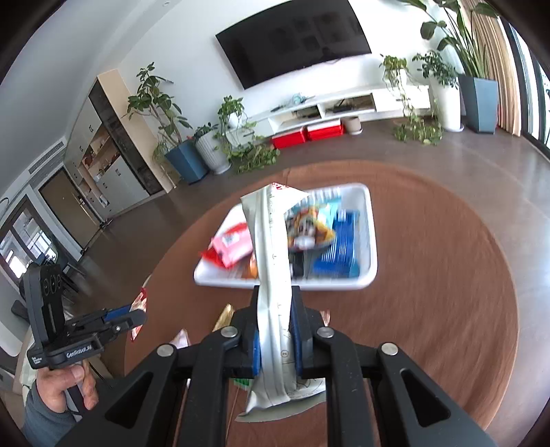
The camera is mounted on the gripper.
Depth to the long silver pouch @ 272,275, please. Measure in inches. Leave out the unit. 3.7
Depth estimate for the surface at 334,219, please. Measure in inches. Leave out the unit. 11.1
please estimate depth for the surface at 137,140
Measure in inches. Leave out the unit. 88.3
How far is the long silver pouch @ 272,275 to the surface at 335,198 in inches? Leave out the unit. 9.1
From the surface at 137,140, how far is the surface at 245,333 in inches? Leave out the unit. 127.0
The surface at 334,348 — depth in inches? Leave out the unit. 2.7
Check if the surface at 245,333 is closer to camera than the surface at 335,198. Write 1 for yes and 0 for no. 1
